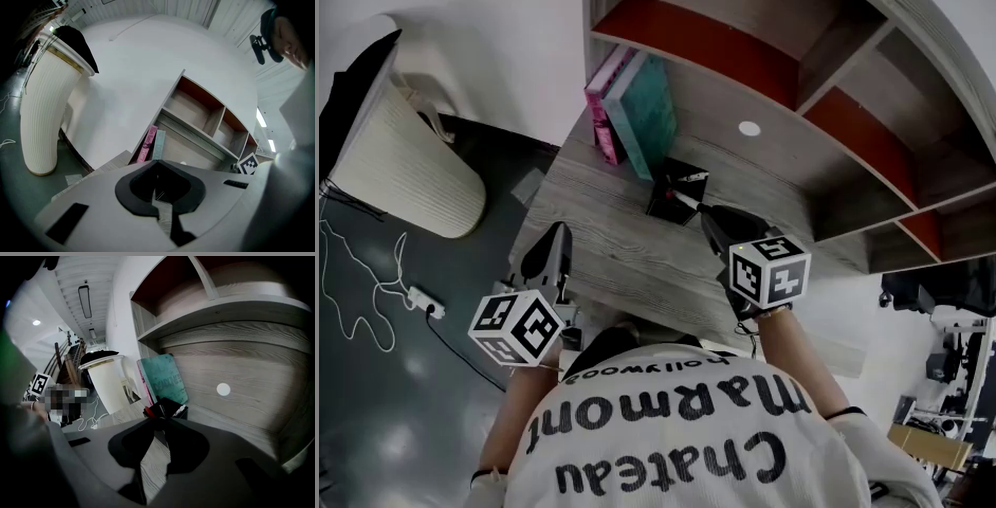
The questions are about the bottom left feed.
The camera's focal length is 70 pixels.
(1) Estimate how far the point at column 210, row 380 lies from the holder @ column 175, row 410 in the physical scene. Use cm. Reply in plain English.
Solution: Measured point to point, the holder @ column 175, row 410 and the point at column 210, row 380 are 17.4 centimetres apart.
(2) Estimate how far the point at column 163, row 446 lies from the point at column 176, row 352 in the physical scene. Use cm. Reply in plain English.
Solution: Measured point to point, the point at column 176, row 352 and the point at column 163, row 446 are 36.7 centimetres apart.
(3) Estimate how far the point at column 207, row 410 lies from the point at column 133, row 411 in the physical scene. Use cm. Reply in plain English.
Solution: Measured point to point, the point at column 133, row 411 and the point at column 207, row 410 are 35.6 centimetres apart.
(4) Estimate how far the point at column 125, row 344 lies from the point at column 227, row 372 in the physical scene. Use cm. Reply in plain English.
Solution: Measured point to point, the point at column 227, row 372 and the point at column 125, row 344 are 104.5 centimetres apart.
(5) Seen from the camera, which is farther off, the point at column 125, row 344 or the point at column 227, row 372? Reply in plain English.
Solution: Seen from the camera, of the point at column 125, row 344 and the point at column 227, row 372 the further one is the point at column 125, row 344.
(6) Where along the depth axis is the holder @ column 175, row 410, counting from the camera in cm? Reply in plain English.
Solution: Relative to the camera, the holder @ column 175, row 410 sits at a depth of 20.9 centimetres.
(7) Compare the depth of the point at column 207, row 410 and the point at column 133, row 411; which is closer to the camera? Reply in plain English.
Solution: Of the point at column 133, row 411 and the point at column 207, row 410, the one nearer the lens is the point at column 207, row 410.
